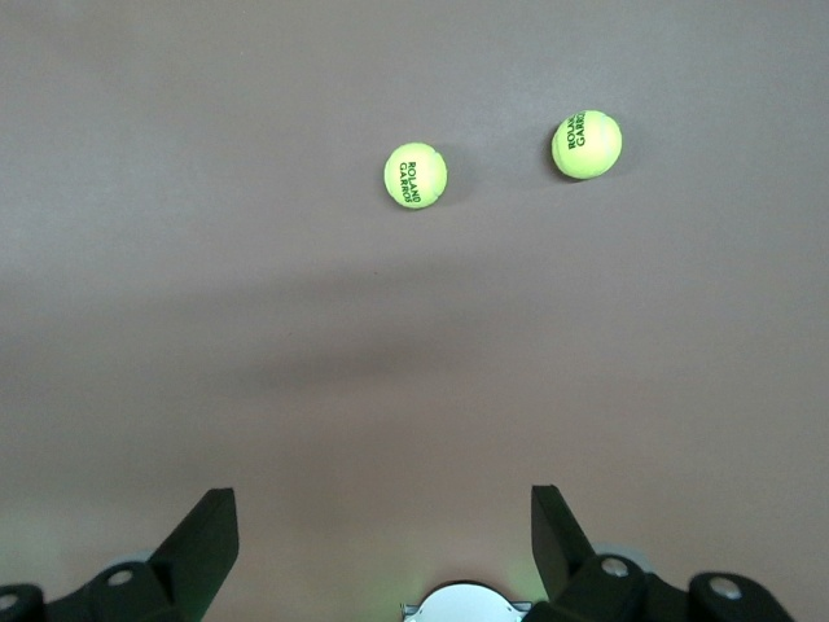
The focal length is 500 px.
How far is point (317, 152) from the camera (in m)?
0.578
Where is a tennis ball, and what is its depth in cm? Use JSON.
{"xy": [588, 136], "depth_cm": 49.1}
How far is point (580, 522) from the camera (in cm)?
66.7
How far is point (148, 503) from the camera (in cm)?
72.0
